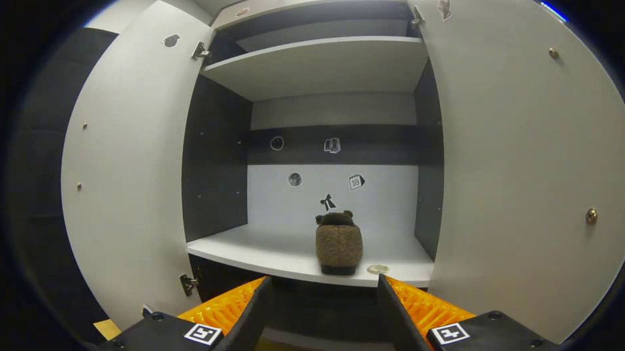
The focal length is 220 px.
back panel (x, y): (377,193)
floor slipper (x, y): not visible
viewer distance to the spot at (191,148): 0.423 m
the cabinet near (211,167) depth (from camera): 0.500 m
